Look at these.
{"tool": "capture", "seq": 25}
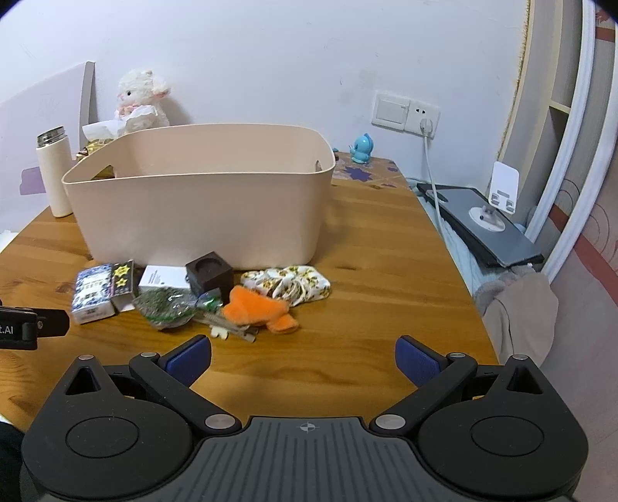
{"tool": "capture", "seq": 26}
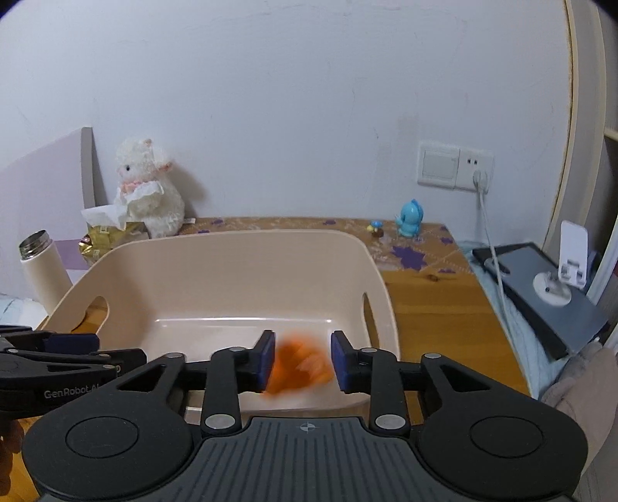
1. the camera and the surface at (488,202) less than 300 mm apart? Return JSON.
{"value": false}
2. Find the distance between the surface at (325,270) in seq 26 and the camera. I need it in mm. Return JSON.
{"value_mm": 313}
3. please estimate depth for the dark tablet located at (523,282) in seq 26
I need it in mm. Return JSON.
{"value_mm": 444}
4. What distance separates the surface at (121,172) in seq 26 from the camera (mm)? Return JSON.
{"value_mm": 472}
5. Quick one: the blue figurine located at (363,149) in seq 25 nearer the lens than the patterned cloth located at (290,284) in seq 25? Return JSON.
{"value": false}
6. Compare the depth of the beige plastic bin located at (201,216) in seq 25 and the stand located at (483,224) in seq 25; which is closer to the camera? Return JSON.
{"value": "beige plastic bin"}
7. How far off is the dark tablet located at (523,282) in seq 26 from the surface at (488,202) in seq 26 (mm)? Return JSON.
{"value_mm": 202}
